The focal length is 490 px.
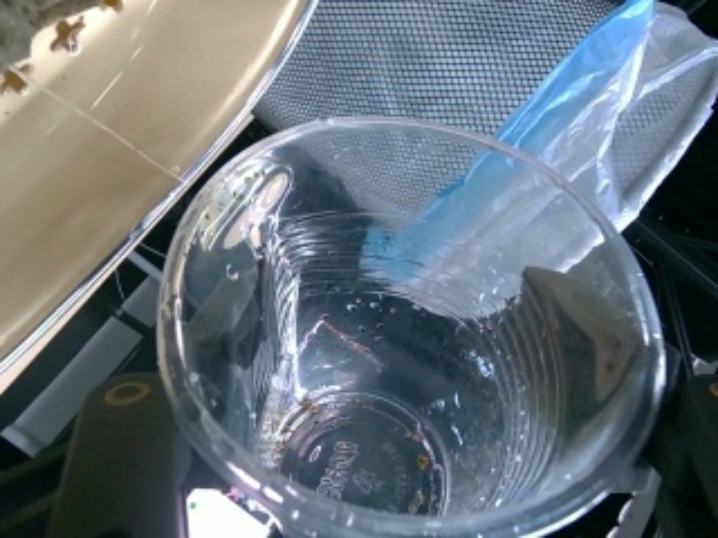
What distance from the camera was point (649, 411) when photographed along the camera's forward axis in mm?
77

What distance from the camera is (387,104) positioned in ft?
0.903

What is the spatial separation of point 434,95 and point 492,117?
0.033 metres

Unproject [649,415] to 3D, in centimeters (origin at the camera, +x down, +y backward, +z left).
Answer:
(2.3, -7.7, -4.6)

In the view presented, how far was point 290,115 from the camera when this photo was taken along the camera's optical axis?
0.998 ft

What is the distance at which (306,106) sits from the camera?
0.295m

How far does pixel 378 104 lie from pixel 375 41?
0.107 ft

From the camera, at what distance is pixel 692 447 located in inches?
2.63

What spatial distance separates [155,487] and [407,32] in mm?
257

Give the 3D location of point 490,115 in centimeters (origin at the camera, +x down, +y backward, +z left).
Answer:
(-8.2, -25.9, -7.0)

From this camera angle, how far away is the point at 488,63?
25.3 centimetres

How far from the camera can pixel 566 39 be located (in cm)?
25.2

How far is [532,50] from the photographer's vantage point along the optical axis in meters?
0.252

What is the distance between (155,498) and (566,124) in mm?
235

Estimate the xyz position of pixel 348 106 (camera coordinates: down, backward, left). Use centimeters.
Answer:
(-9.5, -28.4, 0.6)

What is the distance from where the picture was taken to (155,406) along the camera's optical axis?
0.224ft
